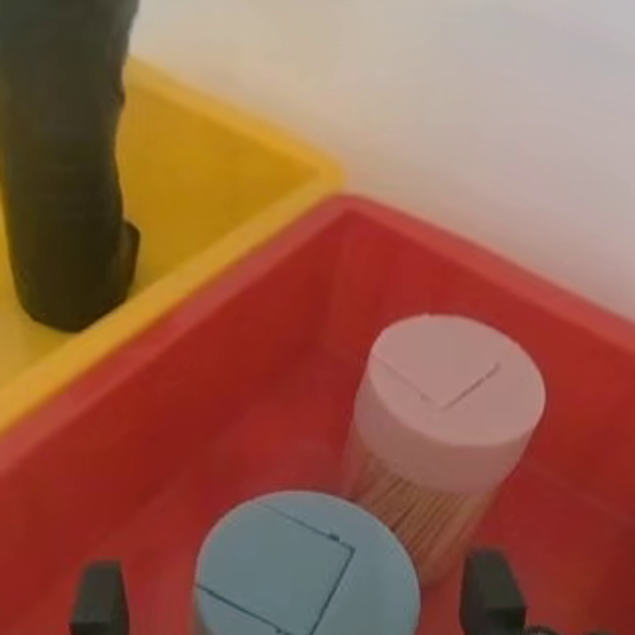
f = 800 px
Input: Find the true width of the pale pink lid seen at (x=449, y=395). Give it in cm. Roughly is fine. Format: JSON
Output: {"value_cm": 4}
